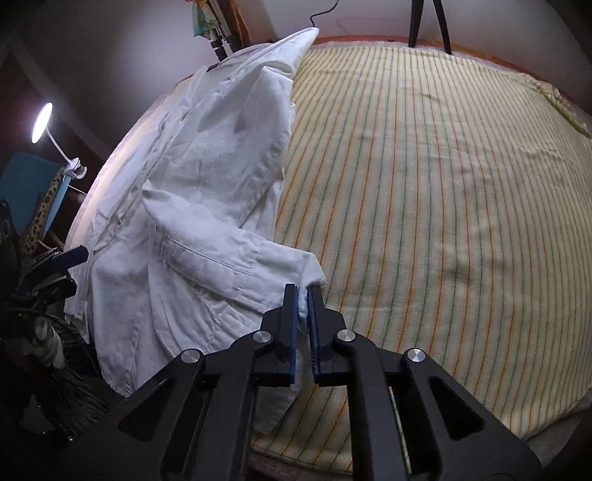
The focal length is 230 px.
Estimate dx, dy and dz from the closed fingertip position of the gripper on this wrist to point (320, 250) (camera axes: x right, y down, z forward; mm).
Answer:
(14, -26, 14)

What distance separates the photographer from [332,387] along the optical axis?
0.102 metres

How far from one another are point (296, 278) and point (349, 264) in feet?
0.109

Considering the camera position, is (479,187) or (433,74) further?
(433,74)

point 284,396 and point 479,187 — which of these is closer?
point 284,396

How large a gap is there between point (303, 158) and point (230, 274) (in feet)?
0.363

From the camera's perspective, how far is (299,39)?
21.6 cm

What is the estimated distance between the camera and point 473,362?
0.272 ft

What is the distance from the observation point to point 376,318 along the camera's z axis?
4.52 inches

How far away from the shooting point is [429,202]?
13.4 centimetres

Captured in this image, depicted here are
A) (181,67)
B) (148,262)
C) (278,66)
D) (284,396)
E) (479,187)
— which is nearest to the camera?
(284,396)

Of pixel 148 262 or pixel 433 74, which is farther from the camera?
pixel 433 74

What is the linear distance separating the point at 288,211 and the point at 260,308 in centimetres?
7.2

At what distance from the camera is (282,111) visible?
0.544 feet

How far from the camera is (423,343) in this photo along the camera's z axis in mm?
100

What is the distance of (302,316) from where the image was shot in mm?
107

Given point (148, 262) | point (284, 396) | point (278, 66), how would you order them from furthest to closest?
point (278, 66) → point (148, 262) → point (284, 396)

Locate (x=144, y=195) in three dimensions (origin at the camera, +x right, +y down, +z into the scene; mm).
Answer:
(-139, -35, 172)

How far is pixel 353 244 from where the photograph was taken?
0.453 feet

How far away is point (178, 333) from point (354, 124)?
222 millimetres

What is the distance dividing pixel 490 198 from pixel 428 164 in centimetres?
5.6

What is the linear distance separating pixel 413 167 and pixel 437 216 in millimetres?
44

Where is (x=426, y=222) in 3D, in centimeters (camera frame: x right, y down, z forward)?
(8.3, -0.7, 12.9)

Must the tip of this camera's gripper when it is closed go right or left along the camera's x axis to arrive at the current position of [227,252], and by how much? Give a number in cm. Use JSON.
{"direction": "left", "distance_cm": 4.5}

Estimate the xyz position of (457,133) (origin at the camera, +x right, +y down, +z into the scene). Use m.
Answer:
(0.142, -0.089, 0.151)

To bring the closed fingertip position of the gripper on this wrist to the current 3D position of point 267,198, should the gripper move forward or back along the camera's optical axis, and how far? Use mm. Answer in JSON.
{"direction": "forward", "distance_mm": 40}

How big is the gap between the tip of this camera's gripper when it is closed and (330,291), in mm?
19
